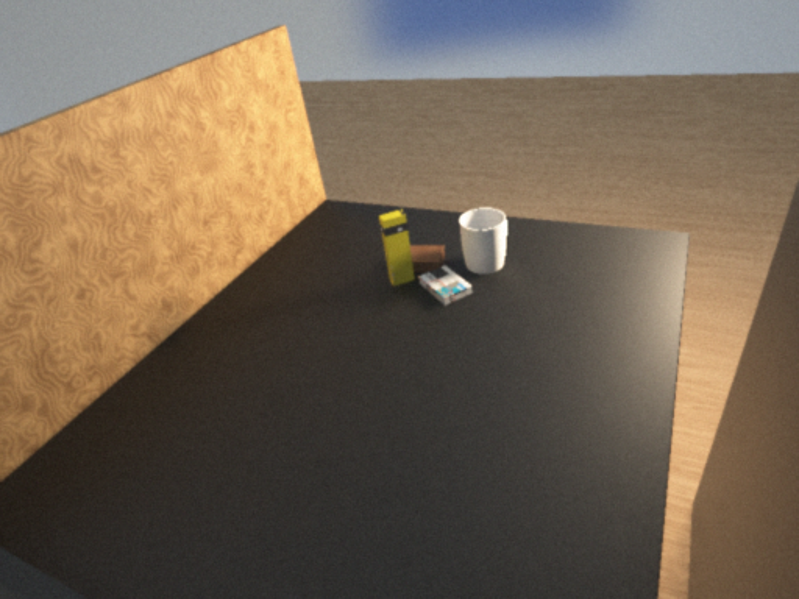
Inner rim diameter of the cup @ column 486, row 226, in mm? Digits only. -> 83
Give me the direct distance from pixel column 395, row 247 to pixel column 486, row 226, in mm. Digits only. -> 197
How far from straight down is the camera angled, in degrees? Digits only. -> 54
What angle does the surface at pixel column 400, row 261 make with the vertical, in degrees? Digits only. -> 0
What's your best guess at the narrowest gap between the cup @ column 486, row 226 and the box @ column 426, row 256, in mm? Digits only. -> 44
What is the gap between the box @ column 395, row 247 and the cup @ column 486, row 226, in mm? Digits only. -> 102
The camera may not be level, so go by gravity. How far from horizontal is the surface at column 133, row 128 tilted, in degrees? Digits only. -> 90
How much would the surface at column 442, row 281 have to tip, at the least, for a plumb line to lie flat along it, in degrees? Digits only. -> 89
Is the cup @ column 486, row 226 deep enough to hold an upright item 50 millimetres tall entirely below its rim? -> Yes
